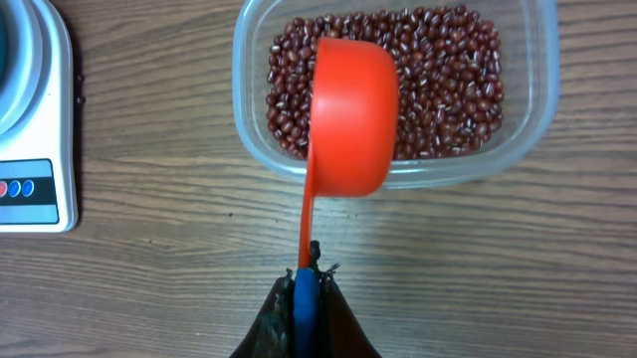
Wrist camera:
Has the spot at (486, 105) got more than 40 centimeters of space between it and the camera? Write 1 for yes and 0 for no.
0

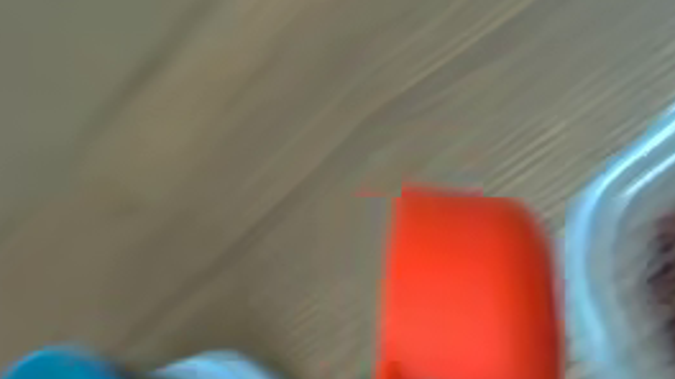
Has the spot at (187, 267) got more than 66 centimeters of space between it and the camera? Write 1 for yes and 0 for no.
0

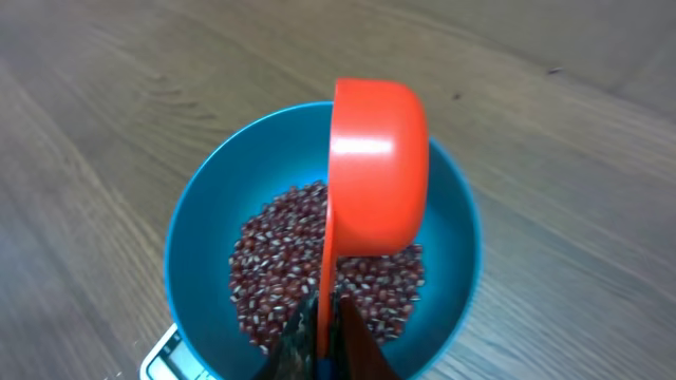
Has the spot at (66, 311) got more than 40 centimeters of space between it and the camera? Write 1 for yes and 0 for no.
0

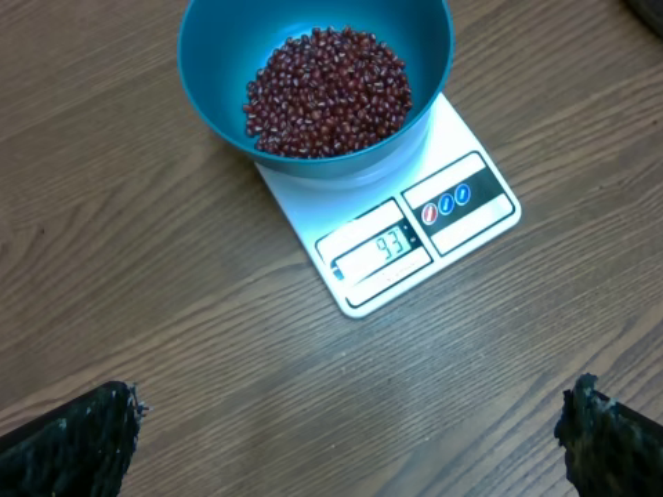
Has the spot at (79, 224) got more than 20 centimeters of space between it and the camera? Write 1 for yes and 0 for no.
1

